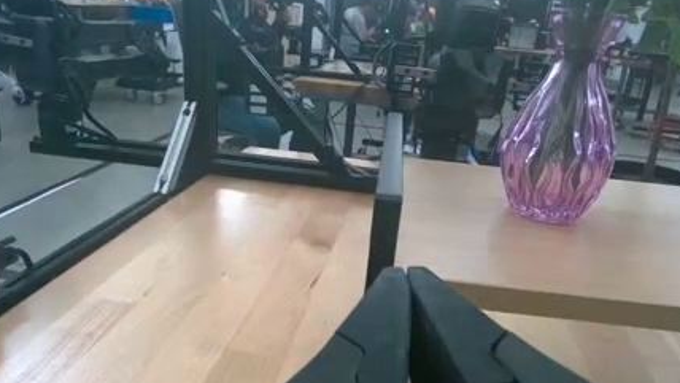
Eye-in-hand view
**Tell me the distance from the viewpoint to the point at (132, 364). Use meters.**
0.361 metres

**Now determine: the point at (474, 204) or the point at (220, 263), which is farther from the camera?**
the point at (220, 263)

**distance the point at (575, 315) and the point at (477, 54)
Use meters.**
0.469 metres

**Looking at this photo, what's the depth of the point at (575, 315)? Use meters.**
0.203 metres

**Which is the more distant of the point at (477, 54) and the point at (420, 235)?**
the point at (477, 54)

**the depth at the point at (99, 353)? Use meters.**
0.371 metres

